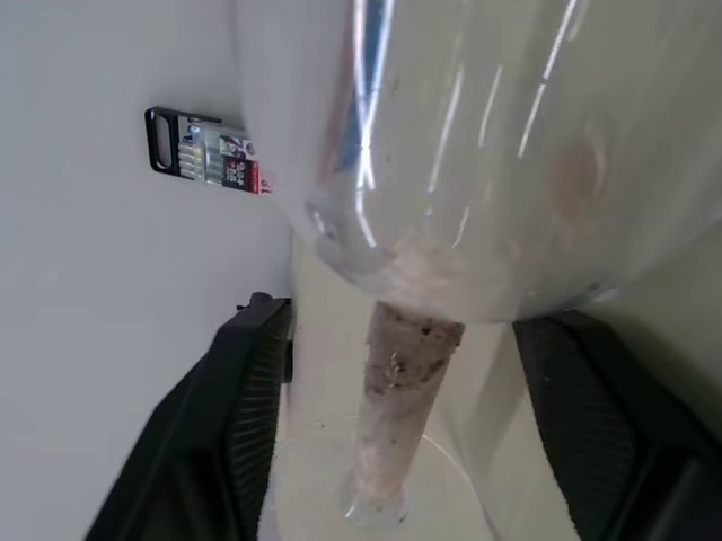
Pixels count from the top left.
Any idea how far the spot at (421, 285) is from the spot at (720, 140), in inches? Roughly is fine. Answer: It comes to 2 inches.
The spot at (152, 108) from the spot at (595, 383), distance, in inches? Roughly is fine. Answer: About 21 inches.
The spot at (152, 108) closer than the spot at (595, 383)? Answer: No
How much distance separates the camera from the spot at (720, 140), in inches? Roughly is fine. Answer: Depth: 3 inches.
